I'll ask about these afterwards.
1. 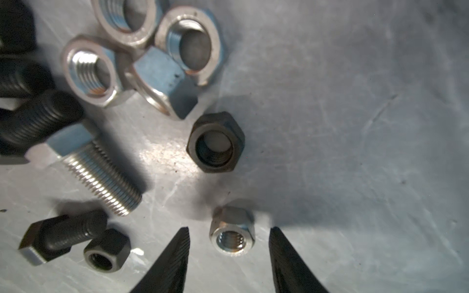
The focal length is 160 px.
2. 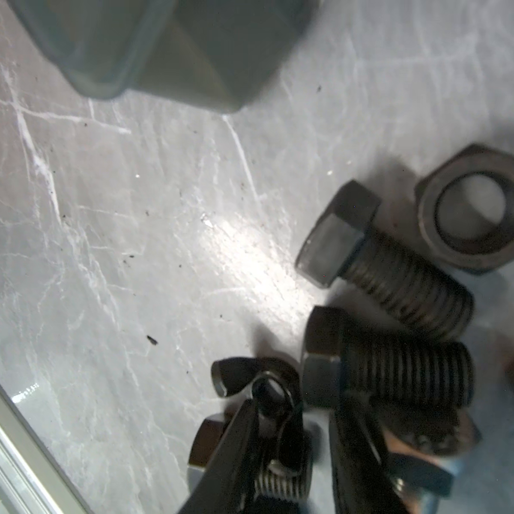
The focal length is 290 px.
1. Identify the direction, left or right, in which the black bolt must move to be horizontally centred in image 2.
left
